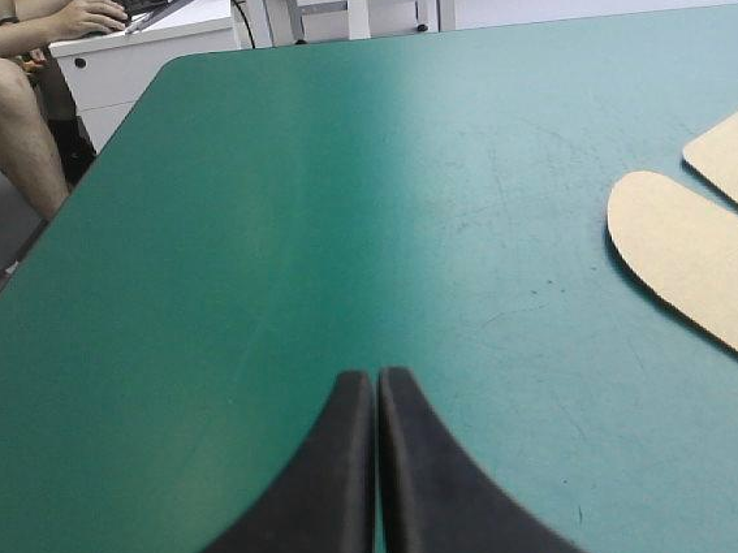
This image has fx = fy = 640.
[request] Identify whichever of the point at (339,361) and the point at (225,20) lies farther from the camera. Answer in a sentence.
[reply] Between the point at (339,361) and the point at (225,20), the greater distance from the camera belongs to the point at (225,20).
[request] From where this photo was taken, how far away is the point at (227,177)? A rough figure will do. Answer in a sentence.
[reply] The point at (227,177) has a depth from the camera of 513 mm.
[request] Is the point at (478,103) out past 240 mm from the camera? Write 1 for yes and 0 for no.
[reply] 1
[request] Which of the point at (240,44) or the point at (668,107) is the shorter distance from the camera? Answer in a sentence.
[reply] The point at (240,44) and the point at (668,107) differ in depth, and the closer of them is the point at (668,107).
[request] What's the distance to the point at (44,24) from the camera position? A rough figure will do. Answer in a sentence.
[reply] Seen from the camera, the point at (44,24) lies at a depth of 1329 mm.
